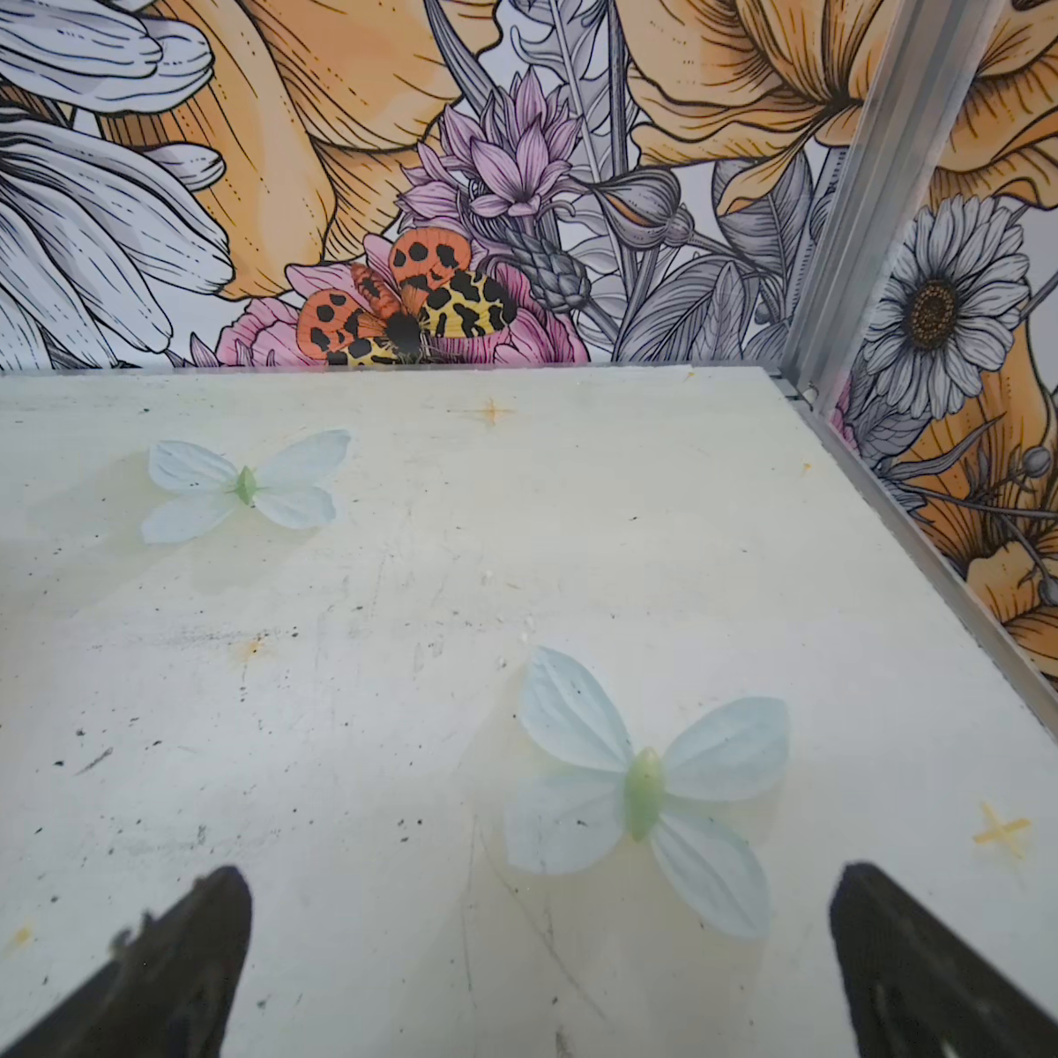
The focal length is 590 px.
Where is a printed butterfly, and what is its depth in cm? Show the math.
Location: (445, 299)
Edge pixels: (300, 342), (476, 272)
Apparent span = √((476 - 300)² + (342 - 272)²) = 189 px
Physical span ≈ 13.5 cm
Distance = focal length · physical span / apparent span = 590 · 13.5 / 189 = 42.1 cm
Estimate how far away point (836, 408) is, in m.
0.428
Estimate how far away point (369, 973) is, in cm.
16.5
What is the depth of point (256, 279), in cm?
39.3
